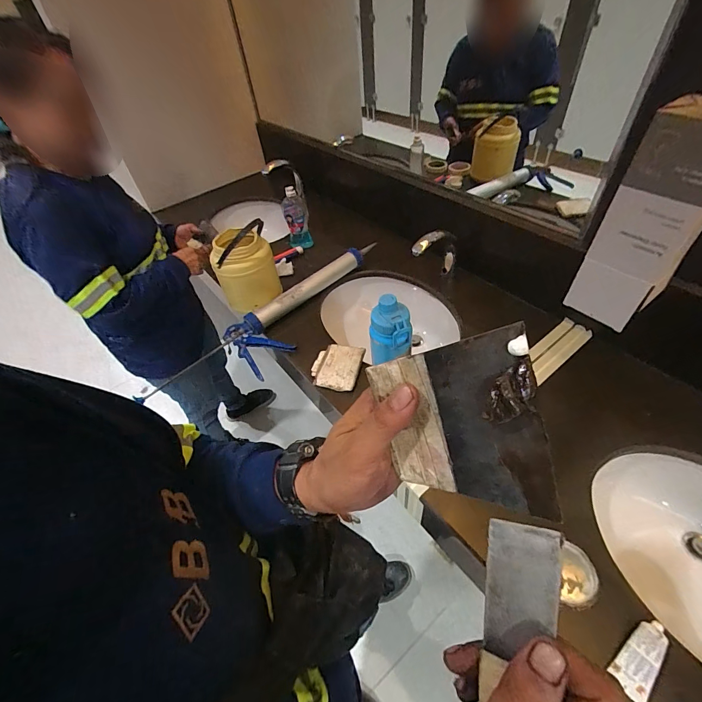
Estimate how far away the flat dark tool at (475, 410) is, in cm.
20.9
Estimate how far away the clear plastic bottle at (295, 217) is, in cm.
119.1
